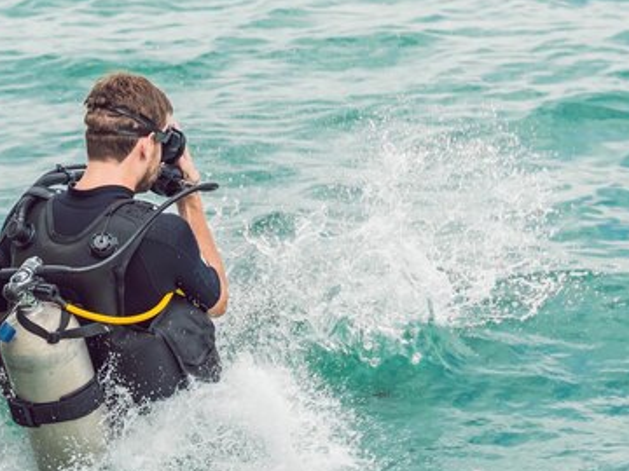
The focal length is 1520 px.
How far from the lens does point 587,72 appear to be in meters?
13.0

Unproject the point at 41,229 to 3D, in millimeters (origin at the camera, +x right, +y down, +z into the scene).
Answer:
(-1082, -24, 6032)

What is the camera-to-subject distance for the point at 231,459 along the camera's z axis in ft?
22.7

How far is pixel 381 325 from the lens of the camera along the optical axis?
8666 mm

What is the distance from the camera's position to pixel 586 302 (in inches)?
362

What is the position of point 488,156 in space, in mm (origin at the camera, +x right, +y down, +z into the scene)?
(1312, -600, 11412)

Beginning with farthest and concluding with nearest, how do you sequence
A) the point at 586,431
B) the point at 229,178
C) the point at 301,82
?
the point at 301,82 > the point at 229,178 > the point at 586,431

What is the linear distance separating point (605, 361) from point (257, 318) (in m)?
1.99

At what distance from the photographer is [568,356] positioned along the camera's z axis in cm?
861

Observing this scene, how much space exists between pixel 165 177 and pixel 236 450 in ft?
4.64

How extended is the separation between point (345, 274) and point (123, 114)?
3.26 meters

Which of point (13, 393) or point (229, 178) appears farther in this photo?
point (229, 178)

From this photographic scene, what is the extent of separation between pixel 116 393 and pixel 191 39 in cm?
851

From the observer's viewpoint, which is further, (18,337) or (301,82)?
(301,82)

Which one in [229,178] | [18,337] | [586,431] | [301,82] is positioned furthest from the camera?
[301,82]

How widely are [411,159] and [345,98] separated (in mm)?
1440

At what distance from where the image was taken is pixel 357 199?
35.0ft

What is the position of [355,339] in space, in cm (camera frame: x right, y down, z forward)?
(23, 59, 853)

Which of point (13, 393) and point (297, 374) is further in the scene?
point (297, 374)

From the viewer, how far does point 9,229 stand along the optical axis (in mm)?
6024

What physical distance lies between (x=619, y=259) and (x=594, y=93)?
9.95 ft

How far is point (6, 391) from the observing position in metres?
6.24

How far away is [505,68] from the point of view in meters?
13.2
